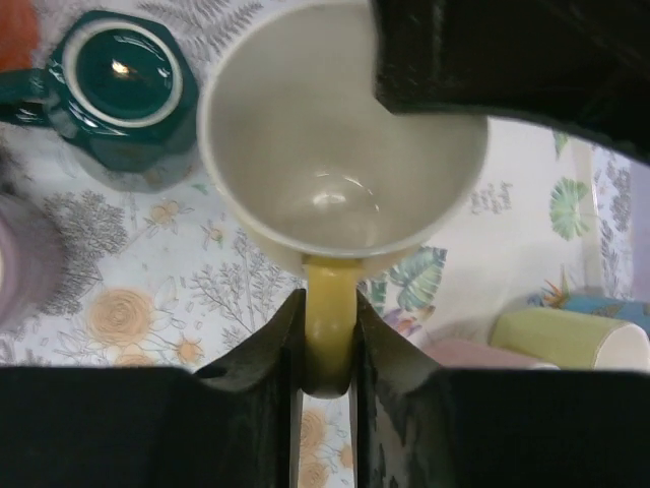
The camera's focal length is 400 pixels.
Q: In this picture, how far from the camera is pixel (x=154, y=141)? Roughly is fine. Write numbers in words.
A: nineteen centimetres
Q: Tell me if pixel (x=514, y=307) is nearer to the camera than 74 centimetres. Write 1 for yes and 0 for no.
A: 1
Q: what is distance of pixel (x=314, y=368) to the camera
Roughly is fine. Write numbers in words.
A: eleven centimetres
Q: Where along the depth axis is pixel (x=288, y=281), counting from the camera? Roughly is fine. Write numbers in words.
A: thirty-three centimetres
